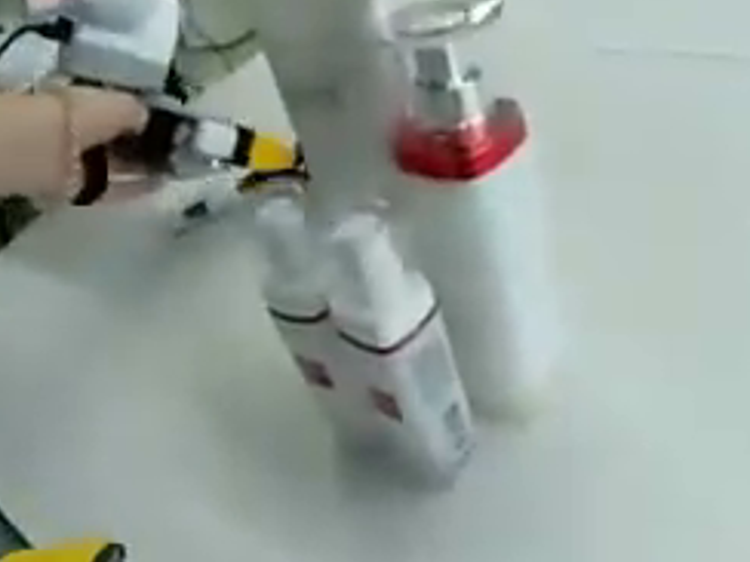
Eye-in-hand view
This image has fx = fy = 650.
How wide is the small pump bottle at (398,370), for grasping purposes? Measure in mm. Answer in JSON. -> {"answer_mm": 37}
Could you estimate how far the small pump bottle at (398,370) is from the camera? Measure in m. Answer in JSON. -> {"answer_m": 0.210}
